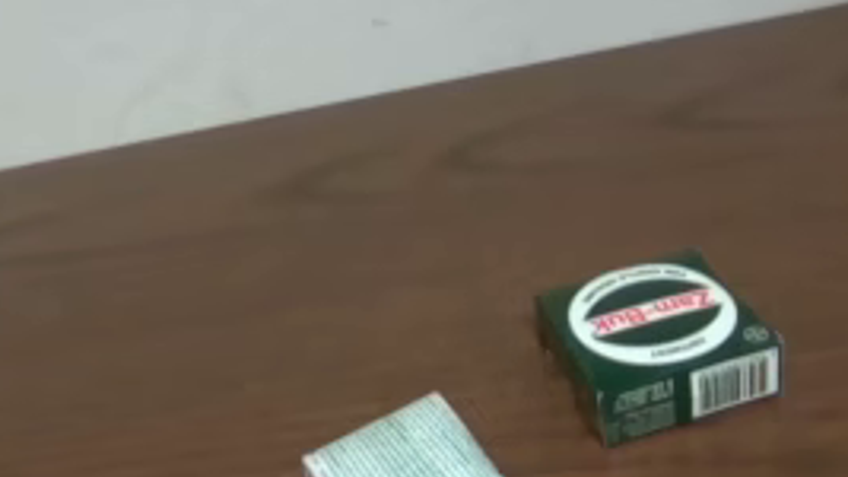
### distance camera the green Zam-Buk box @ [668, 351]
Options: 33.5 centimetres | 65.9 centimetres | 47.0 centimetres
33.5 centimetres

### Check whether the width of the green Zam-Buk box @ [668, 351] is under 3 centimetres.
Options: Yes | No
No

